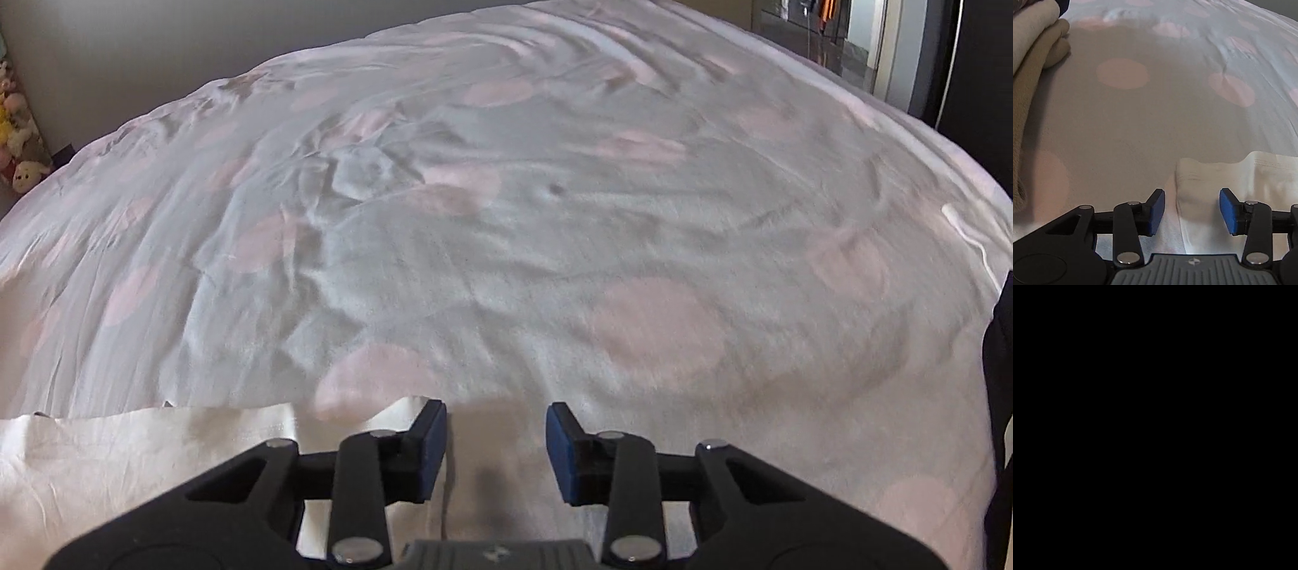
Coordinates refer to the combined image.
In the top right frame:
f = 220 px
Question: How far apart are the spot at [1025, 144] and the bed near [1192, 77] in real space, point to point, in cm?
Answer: ~22.3cm

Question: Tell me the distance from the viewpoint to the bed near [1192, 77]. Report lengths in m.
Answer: ~0.289m

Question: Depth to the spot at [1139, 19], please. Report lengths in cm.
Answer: ~40.1cm

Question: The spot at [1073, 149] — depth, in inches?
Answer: ~7.7in

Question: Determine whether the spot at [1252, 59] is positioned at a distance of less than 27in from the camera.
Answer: yes

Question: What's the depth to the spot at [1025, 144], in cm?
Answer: ~19.0cm

